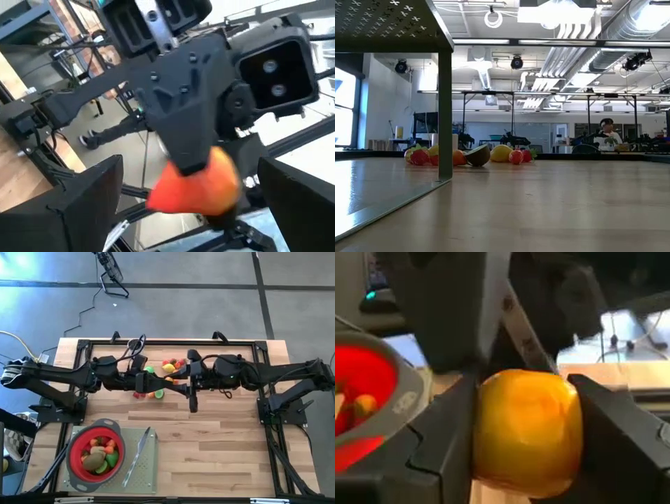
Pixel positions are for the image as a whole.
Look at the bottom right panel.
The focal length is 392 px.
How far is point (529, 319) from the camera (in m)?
0.165
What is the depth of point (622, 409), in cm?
8.1
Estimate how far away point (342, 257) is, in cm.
117.8
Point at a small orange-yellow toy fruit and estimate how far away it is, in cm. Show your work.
Pixel: (528, 431)
Endpoints: (528, 370), (528, 496)
Size in the image = 496 - 370 = 126 px
Real size ≈ 2.8 cm
Depth = focal length · real size / size in the image = 392 · 2.8 / 126 = 8.7 cm
